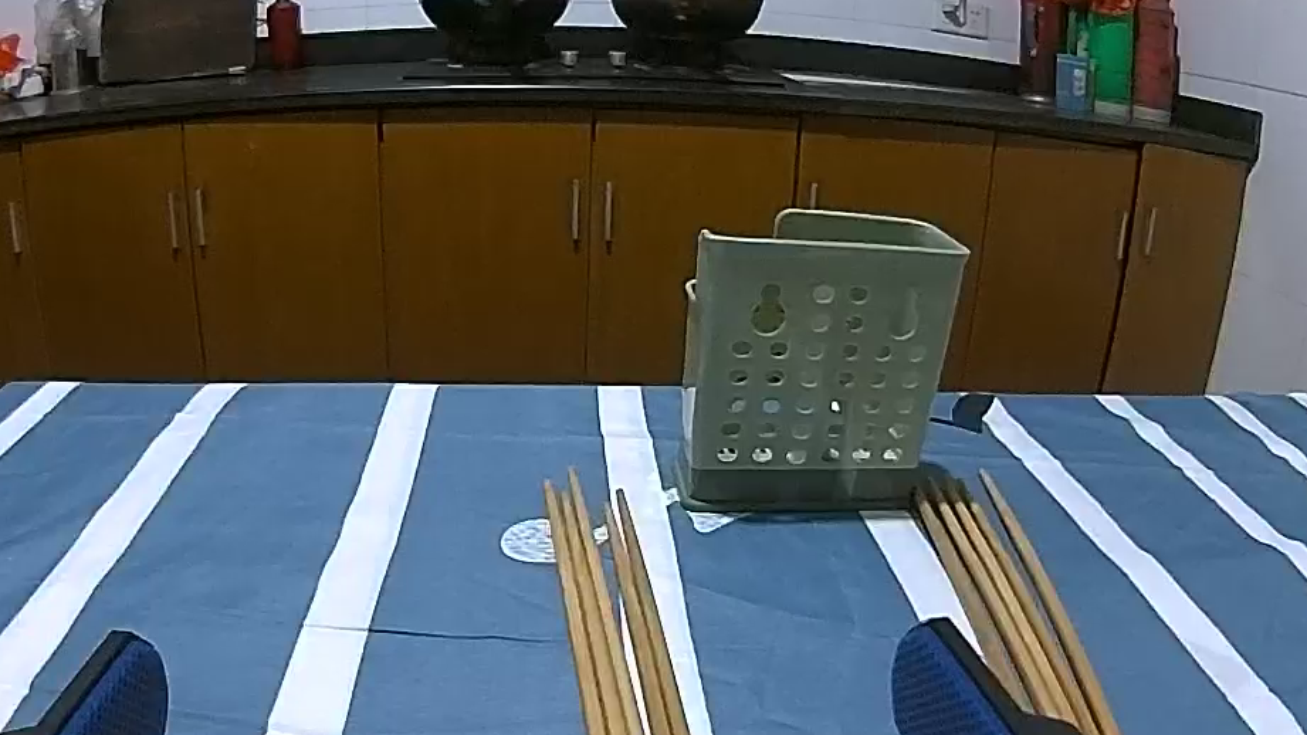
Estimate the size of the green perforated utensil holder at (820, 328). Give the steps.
Actual span ≈ 15.9 cm
Edge pixels: (814, 510), (831, 212)
Apparent span = √((831 - 814)² + (510 - 212)²) = 298 px
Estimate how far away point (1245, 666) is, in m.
0.292
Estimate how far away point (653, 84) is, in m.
1.531
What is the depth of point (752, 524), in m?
0.433
